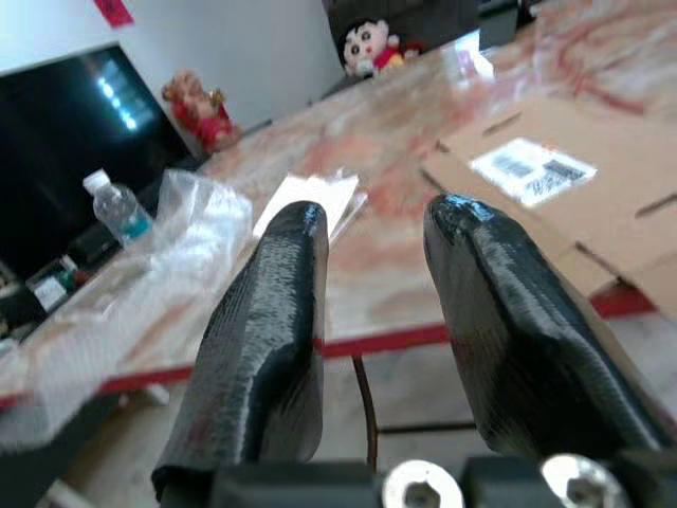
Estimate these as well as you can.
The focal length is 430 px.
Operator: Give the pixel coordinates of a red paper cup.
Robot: Red paper cup not found
Operator: Tell me how far into the scene the white printed label at (525, 166) sits, measured from the camera. Report lengths in m. Just the number.
Robot: 0.293
Operator: I want to know how far point (358, 217) is from point (112, 328). Report lengths in m. Just the number.
Robot: 0.268
Operator: is the camera less than 0.2 m away from point (369, 304)
Robot: No
